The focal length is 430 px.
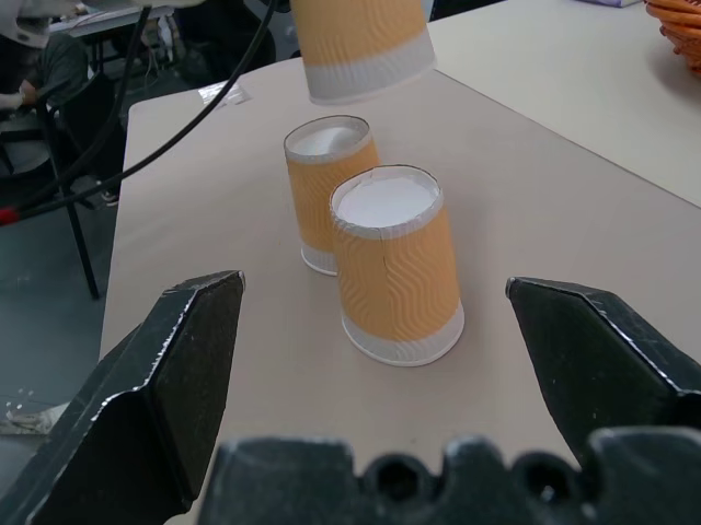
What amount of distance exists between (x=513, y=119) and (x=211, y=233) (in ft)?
1.003

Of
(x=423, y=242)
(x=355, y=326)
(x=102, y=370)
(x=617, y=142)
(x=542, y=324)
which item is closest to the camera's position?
(x=102, y=370)

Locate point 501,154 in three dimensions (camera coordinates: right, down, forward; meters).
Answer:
(0.135, -0.092, 0.376)

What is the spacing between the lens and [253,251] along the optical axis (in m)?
0.327

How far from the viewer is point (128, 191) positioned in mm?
434

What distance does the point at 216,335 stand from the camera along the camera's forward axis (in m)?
0.080

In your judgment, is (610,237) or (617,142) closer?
(610,237)

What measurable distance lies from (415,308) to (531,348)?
0.111 metres

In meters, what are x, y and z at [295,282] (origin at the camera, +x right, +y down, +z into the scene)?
(-0.034, 0.015, 0.293)

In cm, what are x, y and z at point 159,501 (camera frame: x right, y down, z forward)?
(-2.8, 3.6, 6.4)

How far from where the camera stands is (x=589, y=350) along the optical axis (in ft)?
0.240

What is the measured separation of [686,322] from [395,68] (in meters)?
0.197

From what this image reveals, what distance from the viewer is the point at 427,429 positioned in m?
0.201

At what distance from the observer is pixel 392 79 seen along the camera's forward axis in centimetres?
22.2

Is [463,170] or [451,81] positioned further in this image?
[451,81]

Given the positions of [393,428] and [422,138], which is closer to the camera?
[393,428]

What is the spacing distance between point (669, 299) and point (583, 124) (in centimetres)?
22.4

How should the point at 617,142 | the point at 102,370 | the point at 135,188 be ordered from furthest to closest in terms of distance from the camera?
1. the point at 135,188
2. the point at 617,142
3. the point at 102,370

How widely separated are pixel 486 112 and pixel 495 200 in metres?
0.167

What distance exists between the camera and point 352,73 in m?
0.222

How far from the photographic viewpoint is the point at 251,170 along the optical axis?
427 mm

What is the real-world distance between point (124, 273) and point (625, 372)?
341 millimetres

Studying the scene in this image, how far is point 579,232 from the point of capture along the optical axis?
0.932ft
